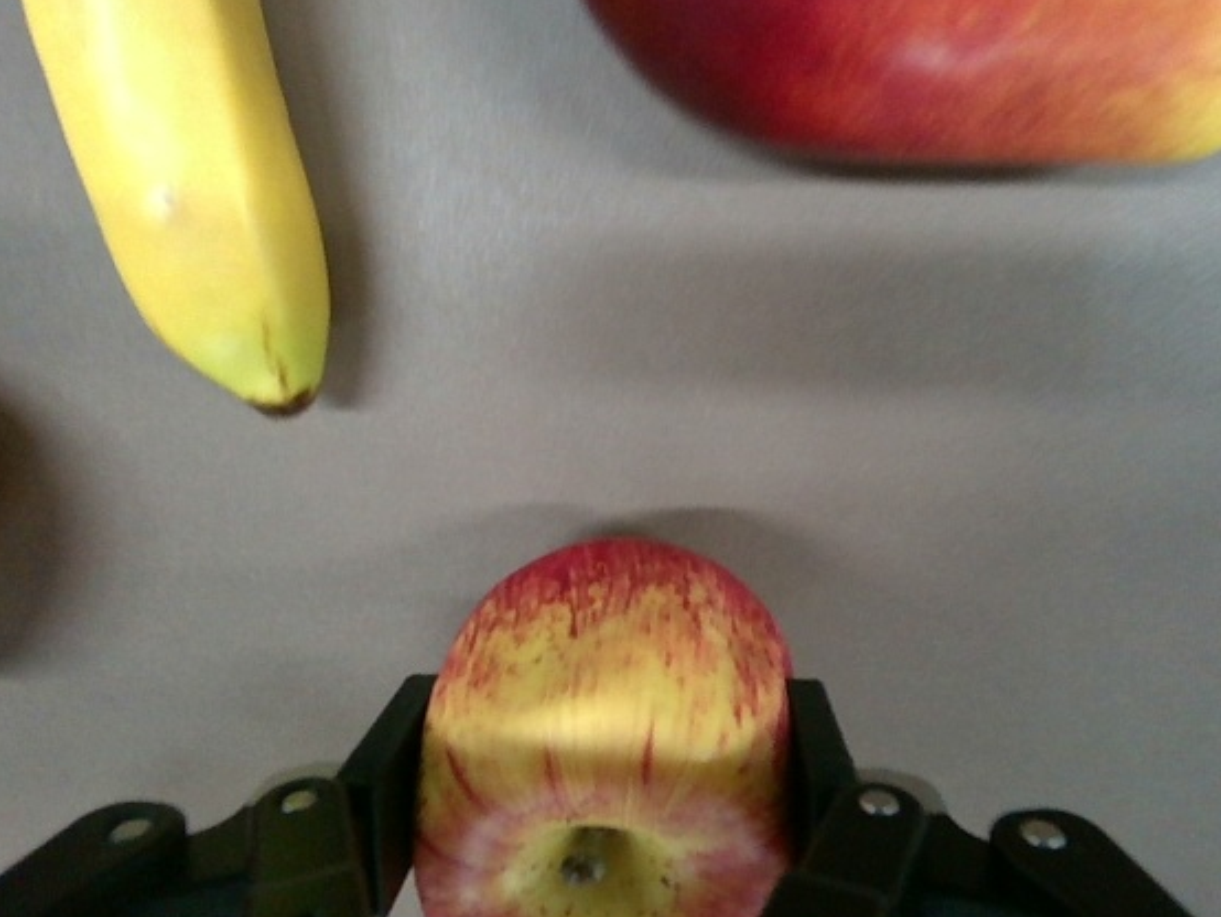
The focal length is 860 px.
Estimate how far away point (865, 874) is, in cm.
9.5
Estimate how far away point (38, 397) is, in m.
0.191
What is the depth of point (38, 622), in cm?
20.1
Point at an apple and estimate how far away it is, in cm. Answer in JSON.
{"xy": [602, 788], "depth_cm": 12.3}
